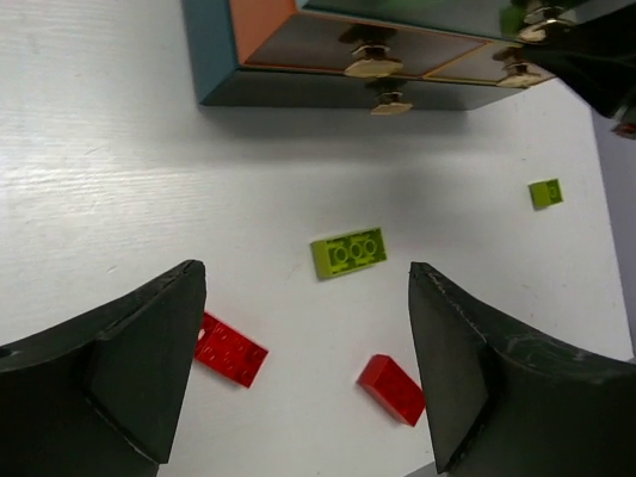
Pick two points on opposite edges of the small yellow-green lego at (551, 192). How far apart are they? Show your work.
Physical span ~ 4.2 cm
Opposite edges: (531, 197), (562, 190)
Span in the image = sqrt((562 - 531)**2 + (197 - 190)**2) = 32 px
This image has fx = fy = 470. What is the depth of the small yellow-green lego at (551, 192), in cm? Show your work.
Distance from the camera = focal length * physical span / span in the image = 470 * 4.2 / 32 = 61.7 cm
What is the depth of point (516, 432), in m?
0.066
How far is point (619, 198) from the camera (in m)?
0.724
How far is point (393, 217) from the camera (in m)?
0.465
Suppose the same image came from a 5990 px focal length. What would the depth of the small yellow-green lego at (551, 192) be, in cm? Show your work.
Distance from the camera = focal length * physical span / span in the image = 5990 * 4.2 / 32 = 786.2 cm
